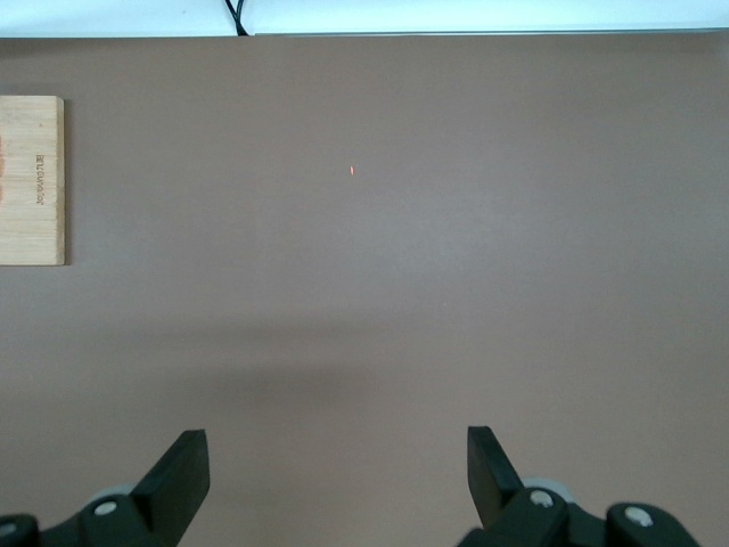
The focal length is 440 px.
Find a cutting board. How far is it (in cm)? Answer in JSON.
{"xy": [31, 120], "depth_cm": 61.3}
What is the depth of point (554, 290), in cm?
62.3
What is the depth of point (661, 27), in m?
0.616
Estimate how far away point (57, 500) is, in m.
0.631
